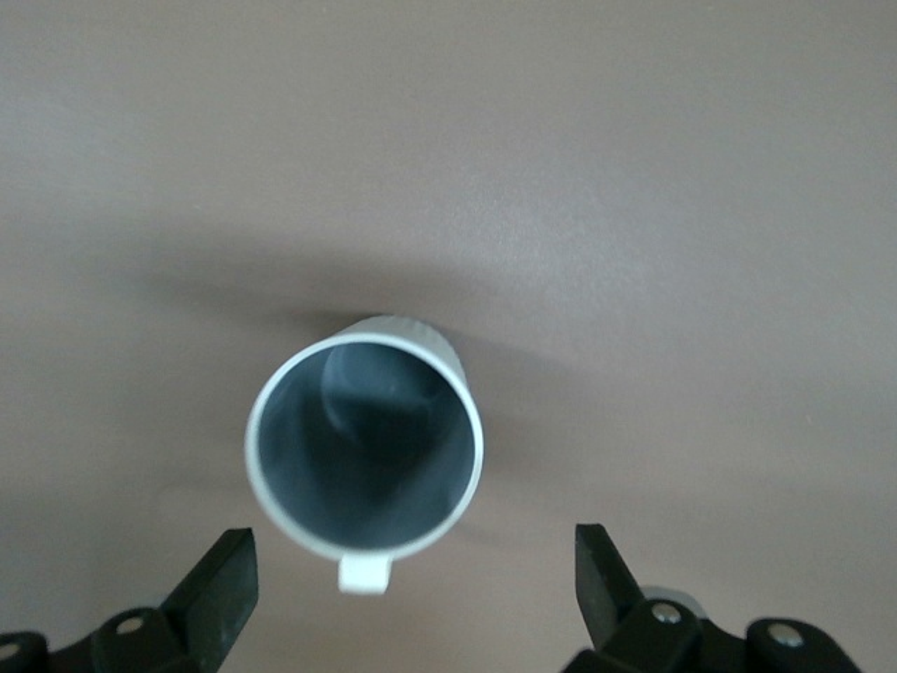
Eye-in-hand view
What's the spacing between the jaw tips and the cup in cm? Round it.
13

